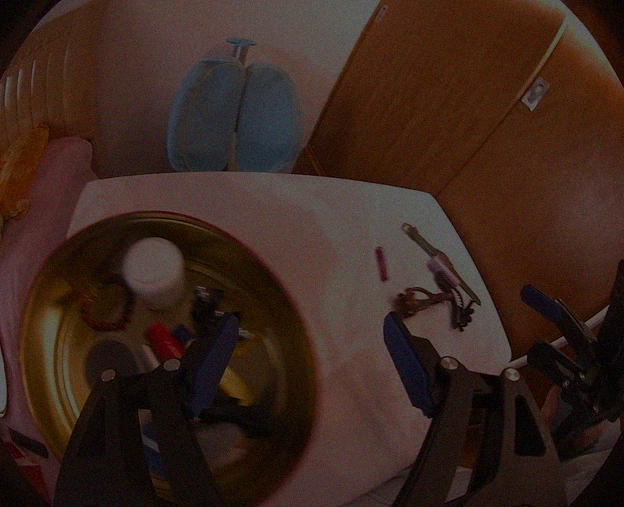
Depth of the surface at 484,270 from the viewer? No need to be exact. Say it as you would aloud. five hundred four millimetres
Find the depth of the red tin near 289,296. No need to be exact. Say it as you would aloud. one hundred eighty-five millimetres
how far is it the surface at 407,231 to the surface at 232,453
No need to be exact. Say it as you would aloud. four hundred forty-five millimetres
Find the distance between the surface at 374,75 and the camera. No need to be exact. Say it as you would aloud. six hundred ninety-nine millimetres
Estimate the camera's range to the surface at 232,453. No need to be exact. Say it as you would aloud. one hundred thirty-one millimetres
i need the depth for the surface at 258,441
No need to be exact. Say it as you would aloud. one hundred seventy-six millimetres
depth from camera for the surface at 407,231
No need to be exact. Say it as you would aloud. four hundred thirty-eight millimetres
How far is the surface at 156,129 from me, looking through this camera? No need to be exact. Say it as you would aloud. eight hundred nine millimetres
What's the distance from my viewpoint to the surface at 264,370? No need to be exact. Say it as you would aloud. two hundred twenty millimetres
